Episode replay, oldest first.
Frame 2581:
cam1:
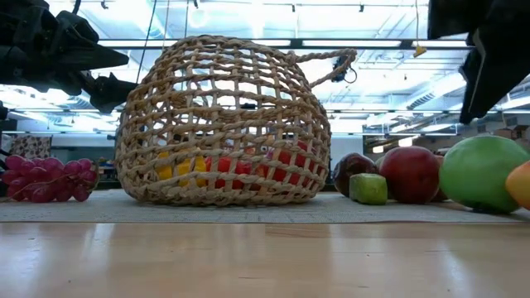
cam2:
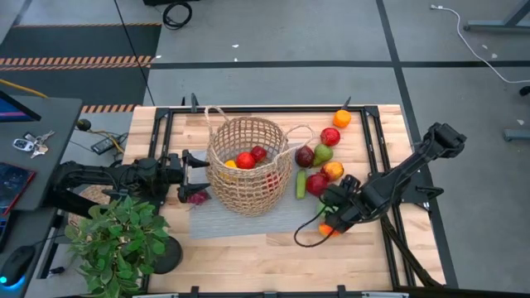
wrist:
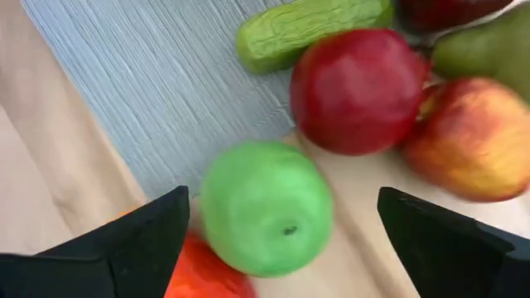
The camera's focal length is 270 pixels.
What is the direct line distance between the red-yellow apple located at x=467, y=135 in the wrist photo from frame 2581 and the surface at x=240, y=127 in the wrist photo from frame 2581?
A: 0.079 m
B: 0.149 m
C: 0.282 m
B
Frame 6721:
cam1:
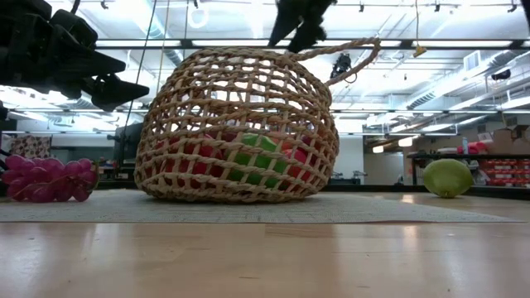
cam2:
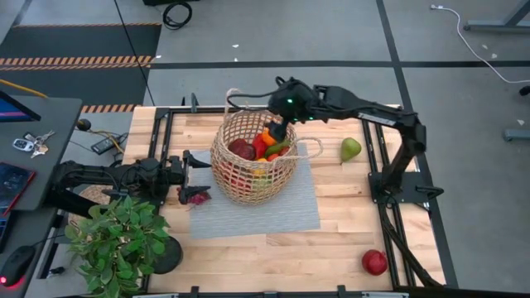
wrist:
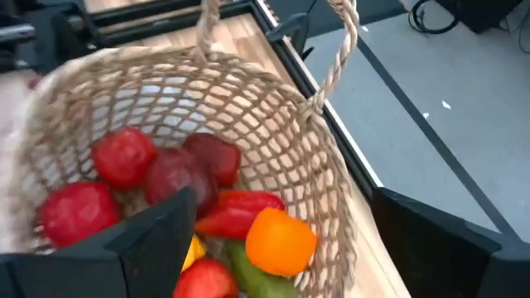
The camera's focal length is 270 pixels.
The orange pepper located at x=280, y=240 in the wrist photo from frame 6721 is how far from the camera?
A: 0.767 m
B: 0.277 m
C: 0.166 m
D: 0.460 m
B
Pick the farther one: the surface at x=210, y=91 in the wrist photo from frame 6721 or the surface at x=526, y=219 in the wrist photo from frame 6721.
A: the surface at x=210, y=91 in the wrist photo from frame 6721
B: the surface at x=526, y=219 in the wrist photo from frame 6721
B
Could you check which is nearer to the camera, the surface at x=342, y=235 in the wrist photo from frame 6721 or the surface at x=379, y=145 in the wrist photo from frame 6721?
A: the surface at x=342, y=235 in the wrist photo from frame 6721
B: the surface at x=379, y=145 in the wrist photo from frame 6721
A
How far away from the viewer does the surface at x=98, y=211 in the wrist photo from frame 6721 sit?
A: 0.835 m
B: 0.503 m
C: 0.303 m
C
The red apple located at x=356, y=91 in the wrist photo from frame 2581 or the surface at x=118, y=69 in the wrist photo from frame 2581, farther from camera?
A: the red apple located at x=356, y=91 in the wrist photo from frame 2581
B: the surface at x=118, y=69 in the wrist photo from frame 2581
B
